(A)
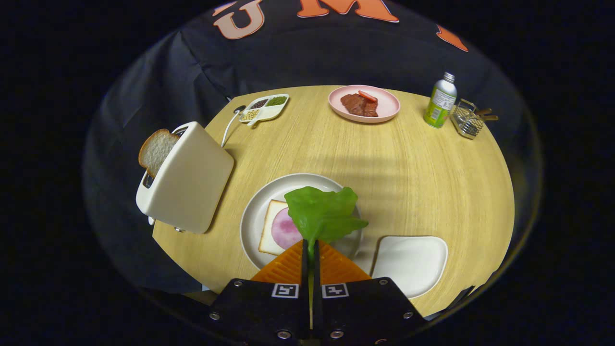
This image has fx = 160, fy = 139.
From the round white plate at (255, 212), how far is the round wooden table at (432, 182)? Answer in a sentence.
It's about 13.8 inches.

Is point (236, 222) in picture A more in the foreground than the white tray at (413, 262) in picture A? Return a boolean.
false

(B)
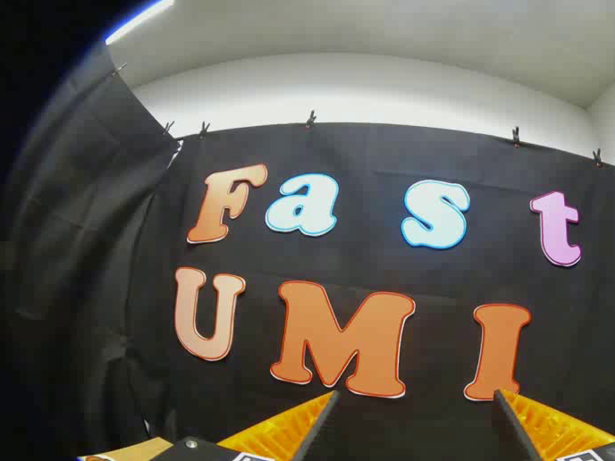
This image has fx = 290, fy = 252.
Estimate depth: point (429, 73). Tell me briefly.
Maybe 58.8 inches.

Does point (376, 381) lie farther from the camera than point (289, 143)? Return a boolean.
false

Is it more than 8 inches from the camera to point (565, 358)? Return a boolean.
true

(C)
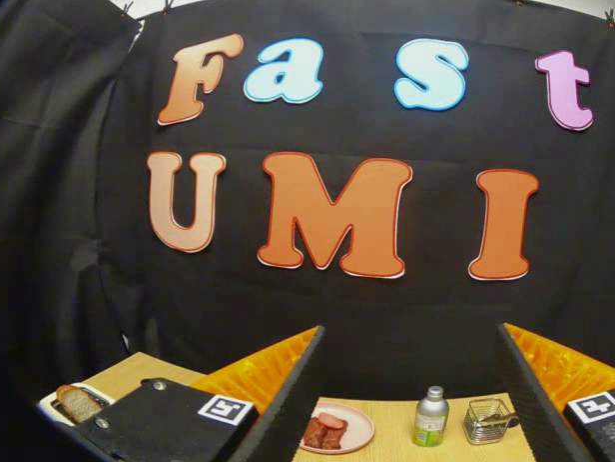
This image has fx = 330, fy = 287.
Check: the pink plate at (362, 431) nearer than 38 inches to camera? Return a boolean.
true

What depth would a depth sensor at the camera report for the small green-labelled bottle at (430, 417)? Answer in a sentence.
The camera is 18.2 inches from the small green-labelled bottle at (430, 417).

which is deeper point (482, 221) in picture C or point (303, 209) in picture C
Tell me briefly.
Looks like point (303, 209) in picture C.

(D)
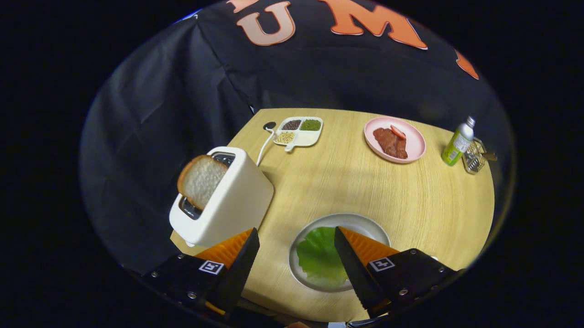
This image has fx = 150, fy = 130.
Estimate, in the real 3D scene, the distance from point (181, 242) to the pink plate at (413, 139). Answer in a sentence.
My estimate is 34.1 inches.

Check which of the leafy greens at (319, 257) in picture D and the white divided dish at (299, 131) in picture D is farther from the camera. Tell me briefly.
Looks like the white divided dish.

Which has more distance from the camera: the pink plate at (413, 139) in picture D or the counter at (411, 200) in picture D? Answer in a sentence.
The pink plate sits farther back.

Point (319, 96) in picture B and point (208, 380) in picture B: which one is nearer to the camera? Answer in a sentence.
The nearer one is point (208, 380) in picture B.

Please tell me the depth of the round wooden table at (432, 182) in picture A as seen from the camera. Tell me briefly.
Roughly 9.9 inches from the viewpoint.

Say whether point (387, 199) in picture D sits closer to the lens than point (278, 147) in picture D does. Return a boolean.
true

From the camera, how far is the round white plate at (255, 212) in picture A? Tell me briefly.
10.3 inches from the camera.

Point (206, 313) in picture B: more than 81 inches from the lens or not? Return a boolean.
false

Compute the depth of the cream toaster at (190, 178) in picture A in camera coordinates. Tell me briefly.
Maybe 8.7 inches.

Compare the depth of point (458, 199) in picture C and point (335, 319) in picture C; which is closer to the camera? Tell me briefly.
Point (458, 199) in picture C, I think.

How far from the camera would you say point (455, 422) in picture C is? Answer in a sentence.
I'd estimate 22.1 inches.

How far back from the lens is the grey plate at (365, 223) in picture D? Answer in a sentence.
I'd say 9.9 inches.

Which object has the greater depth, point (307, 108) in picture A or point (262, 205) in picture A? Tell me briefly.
Looks like point (307, 108) in picture A.

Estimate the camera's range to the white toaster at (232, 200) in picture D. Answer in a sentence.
It's 9.0 inches away.

